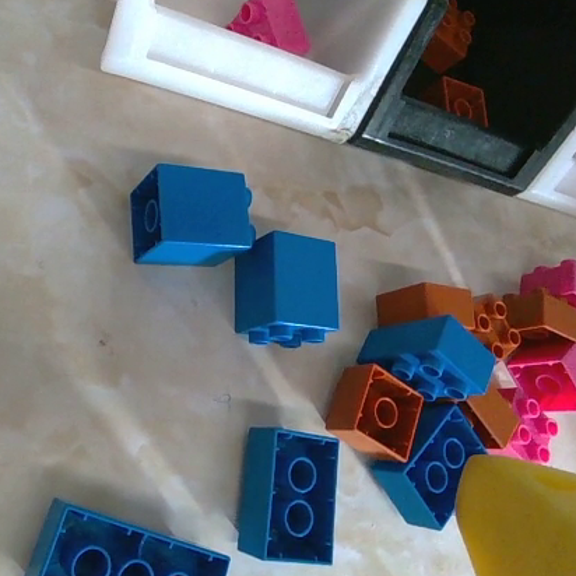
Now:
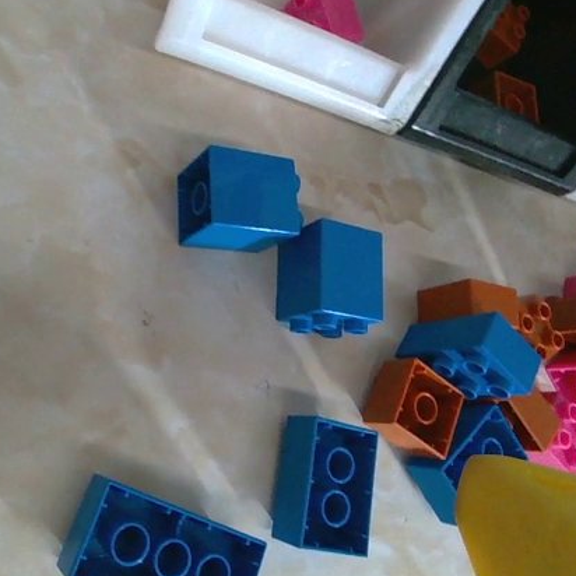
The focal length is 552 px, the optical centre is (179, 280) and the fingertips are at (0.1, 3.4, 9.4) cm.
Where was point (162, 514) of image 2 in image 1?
[123, 536]
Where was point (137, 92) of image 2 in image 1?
[86, 113]
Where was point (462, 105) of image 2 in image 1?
[409, 112]
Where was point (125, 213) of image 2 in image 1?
[78, 233]
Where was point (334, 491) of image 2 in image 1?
[297, 501]
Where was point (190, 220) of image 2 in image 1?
[144, 237]
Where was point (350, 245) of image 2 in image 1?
[303, 255]
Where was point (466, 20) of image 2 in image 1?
[406, 30]
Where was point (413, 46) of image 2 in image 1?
[357, 57]
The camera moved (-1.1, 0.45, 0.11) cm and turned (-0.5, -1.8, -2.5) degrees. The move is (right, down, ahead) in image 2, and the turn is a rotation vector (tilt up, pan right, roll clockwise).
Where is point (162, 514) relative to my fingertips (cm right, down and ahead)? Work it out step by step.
Match in image 1: (123, 536)
Lens distortion: small
With the camera's turn undone = (123, 536) rotated by (0.5, 1.8, 2.5) degrees = (130, 527)
Parallax in x = 130 - 162 = -32 px
Pixels from centre = 130 - 179 = -49 px
Depth = (focal length × move right - pixels from centre × move ahead) / parallax = (552 × (-1.1) - (-49) × 0.11) / (-32) = (-607.2 - (-5.39)) / (-32) = -601.81 / (-32) = 18.8 cm
Right of the camera = (x - centre x) × depth / focal length = (162 - 179) × 18.8 / 552 = -0.6 cm
Down from the camera = (y - centre y) × depth / focal length = (514 - 280) × 18.8 / 552 = 8.0 cm
From the fingertips = (right, down, depth) - fingertips = (-0.6, 8.0, 18.8) - (0.1, 3.4, 9.4) = (-0.7, 4.6, 9.4) cm
Is that point where the fingertips would close? no
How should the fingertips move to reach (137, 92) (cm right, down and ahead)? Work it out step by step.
Match in image 1: (86, 113)
Lens distortion: small
With the camera's turn undone = (86, 113) rotated by (0.5, 1.8, 2.5) degrees = (111, 105)
Parallax in x = 111 - 137 = -26 px
Pixels from centre = 111 - 179 = -68 px
Depth = (focal length × move right - pixels from centre × move ahead) / parallax = (552 × (-1.1) - (-68) × 0.11) / (-26) = (-607.2 - (-7.48)) / (-26) = -599.72 / (-26) = 23.1 cm
Right of the camera = (x - centre x) × depth / focal length = (137 - 179) × 23.1 / 552 = -1.8 cm
Down from the camera = (y - centre y) × depth / focal length = (92 - 280) × 23.1 / 552 = -7.9 cm
From the fingertips = (right, down, depth) - fingertips = (-1.8, -7.9, 23.1) - (0.1, 3.4, 9.4) = (-1.9, -11.3, 13.7) cm
Is that point where the fingertips would close? no
